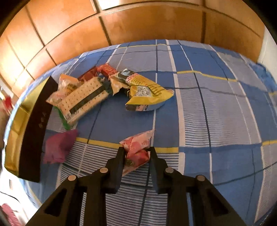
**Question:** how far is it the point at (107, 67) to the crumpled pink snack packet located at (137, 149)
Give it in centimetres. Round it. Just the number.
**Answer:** 20

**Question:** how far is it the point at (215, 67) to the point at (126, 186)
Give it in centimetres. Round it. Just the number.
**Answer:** 31

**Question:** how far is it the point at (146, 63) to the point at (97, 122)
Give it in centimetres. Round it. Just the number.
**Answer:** 17

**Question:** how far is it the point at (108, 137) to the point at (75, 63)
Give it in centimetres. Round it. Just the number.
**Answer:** 35

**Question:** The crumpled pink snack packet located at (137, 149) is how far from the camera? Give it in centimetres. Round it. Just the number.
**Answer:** 10

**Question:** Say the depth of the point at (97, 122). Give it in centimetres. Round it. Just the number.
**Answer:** 16

